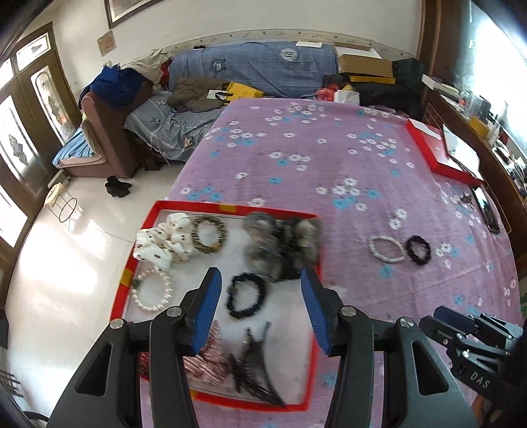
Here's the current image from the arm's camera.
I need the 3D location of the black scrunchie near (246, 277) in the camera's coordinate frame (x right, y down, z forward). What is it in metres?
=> (-0.021, 0.073, 0.254)
